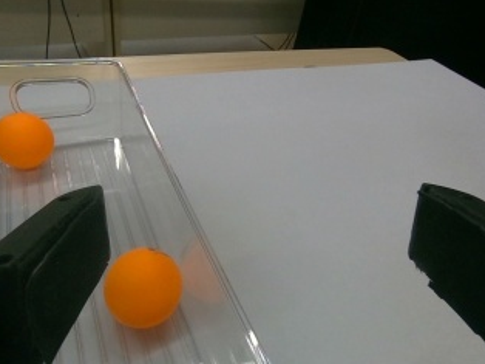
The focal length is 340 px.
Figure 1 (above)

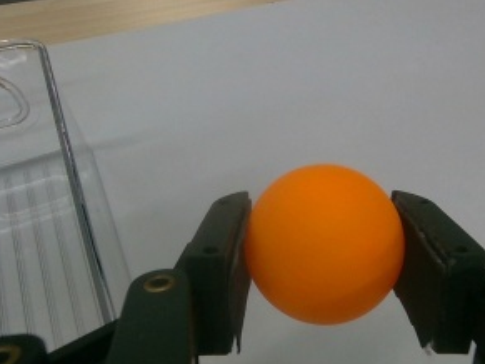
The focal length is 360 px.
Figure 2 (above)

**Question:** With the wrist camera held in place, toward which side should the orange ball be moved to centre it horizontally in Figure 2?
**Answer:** left

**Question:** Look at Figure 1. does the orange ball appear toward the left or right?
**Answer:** left

